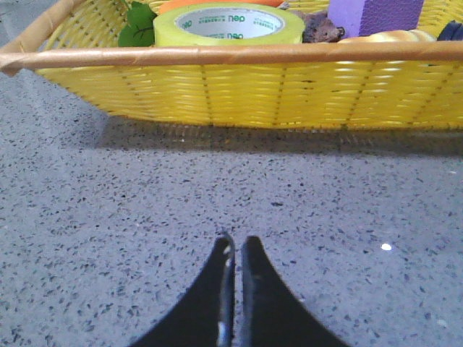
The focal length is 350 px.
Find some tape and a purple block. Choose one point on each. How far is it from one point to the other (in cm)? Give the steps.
Tape: pixel (224, 23), depth ≈ 30.4 cm
Purple block: pixel (362, 17), depth ≈ 30.5 cm
Gap across the image ≈ 11.8 cm
Depth gap = 30.5 − 30.4 = 0.1 cm
Distance = √(gap across the image² + depth gap²) = √(11.8² + 0.1²) = 11.8 cm
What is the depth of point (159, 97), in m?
0.22
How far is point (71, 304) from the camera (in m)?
0.15
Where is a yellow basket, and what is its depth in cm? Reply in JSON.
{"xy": [388, 84], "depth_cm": 19.7}
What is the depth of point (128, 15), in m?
0.32
